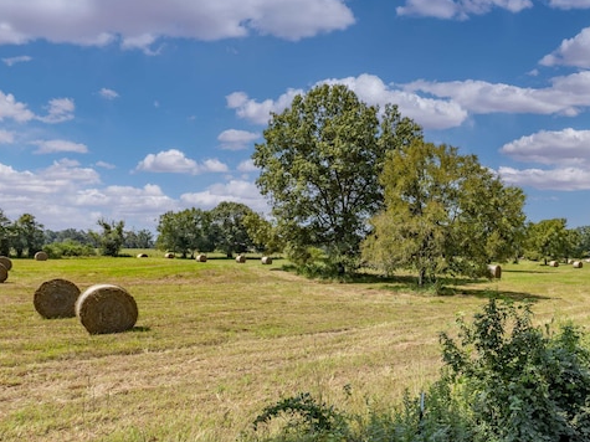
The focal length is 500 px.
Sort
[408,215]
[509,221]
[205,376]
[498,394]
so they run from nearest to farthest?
[498,394]
[205,376]
[408,215]
[509,221]

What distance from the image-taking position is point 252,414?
27.1ft

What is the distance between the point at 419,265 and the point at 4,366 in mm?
25642

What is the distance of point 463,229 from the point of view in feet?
102

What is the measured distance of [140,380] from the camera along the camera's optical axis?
10.7 meters

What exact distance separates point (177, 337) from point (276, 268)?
1502 inches

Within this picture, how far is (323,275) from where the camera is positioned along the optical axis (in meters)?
42.8

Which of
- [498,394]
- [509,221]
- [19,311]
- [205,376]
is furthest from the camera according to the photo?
[509,221]

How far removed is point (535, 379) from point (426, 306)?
2077 cm

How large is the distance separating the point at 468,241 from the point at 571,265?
5714cm

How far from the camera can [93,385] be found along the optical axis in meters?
10.2

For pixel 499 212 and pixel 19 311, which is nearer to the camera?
pixel 19 311

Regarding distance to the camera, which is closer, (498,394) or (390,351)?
(498,394)

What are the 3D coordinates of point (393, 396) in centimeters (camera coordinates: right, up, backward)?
(168, -301, -859)

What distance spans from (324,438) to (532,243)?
82525 millimetres

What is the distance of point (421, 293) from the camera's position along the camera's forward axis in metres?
32.3

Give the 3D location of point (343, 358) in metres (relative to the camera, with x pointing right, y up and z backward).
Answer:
(1.26, -3.58, -13.01)

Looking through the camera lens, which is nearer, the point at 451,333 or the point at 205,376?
the point at 205,376

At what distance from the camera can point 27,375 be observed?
11.0m

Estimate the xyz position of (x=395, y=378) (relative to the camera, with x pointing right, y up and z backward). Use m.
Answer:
(2.07, -3.24, -10.34)

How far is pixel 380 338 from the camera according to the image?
16286 millimetres

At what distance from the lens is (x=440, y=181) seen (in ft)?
104

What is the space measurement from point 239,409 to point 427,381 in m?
3.46
